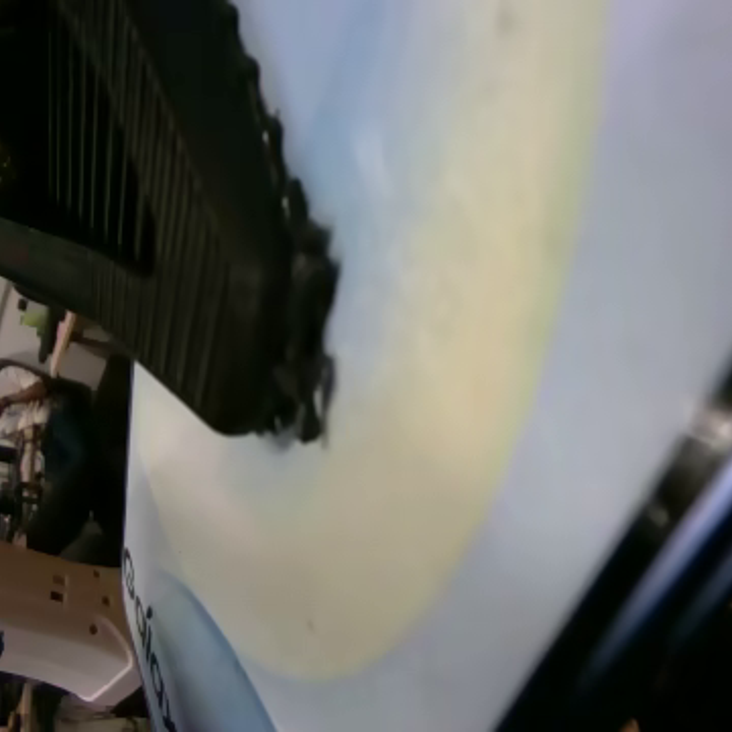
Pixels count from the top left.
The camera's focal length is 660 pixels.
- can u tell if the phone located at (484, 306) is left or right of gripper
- Right.
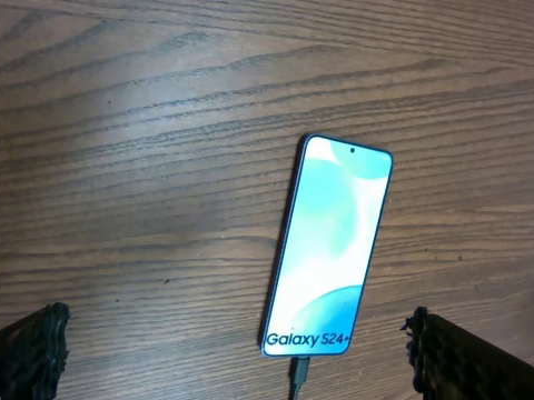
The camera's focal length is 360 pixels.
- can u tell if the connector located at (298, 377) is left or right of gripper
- Right.
